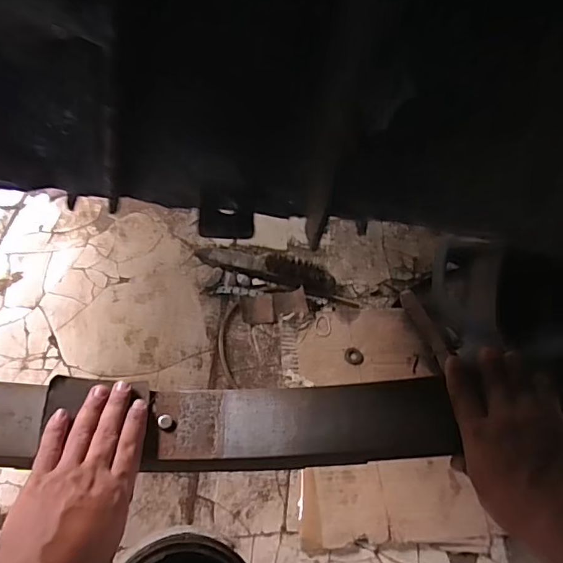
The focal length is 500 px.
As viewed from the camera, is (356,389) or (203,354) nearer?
(356,389)

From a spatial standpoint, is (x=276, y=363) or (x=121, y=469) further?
(x=276, y=363)

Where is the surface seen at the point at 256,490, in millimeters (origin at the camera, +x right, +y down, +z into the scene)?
(-33, 275, 656)

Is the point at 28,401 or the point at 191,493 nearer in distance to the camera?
the point at 28,401

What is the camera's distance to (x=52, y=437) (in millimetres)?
404

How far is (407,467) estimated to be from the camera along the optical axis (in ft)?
2.223

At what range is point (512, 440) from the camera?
35.3cm

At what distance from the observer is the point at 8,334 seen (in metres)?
0.771

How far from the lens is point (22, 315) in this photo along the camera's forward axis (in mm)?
788

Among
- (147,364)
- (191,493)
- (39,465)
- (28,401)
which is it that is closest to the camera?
(39,465)

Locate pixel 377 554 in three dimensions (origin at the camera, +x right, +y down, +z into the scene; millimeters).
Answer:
(119, 340, 621)

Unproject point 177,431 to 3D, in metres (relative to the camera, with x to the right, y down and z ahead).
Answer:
(-0.092, 0.132, 0.437)

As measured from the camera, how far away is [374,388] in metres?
0.462

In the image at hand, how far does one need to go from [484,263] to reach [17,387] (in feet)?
2.109

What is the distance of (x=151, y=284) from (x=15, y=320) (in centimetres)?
21.6

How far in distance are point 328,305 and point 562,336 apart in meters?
0.352

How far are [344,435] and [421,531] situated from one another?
0.297m

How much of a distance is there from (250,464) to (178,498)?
268 millimetres

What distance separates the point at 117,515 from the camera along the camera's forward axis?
0.378m

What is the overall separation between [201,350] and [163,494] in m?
0.210

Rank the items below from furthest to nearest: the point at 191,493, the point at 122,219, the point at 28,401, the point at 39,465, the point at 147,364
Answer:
the point at 122,219 > the point at 147,364 > the point at 191,493 > the point at 28,401 > the point at 39,465

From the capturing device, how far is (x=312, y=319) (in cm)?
79.4

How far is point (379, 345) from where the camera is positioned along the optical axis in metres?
0.778
